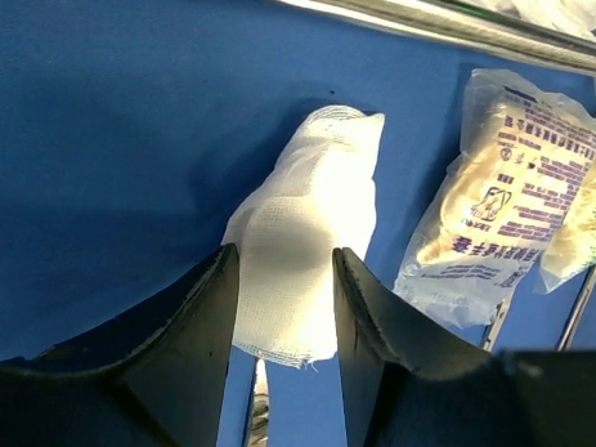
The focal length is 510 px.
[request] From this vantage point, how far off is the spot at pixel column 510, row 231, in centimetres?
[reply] About 20.8 cm
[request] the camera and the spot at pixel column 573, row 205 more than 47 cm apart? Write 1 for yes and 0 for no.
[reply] 0
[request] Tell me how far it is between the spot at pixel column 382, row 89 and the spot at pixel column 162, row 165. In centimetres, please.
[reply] About 7.9 cm
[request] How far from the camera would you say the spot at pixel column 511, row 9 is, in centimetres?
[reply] About 14.8 cm
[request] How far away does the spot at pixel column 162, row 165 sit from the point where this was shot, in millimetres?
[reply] About 135 mm
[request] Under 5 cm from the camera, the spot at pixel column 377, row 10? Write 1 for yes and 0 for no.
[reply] 0
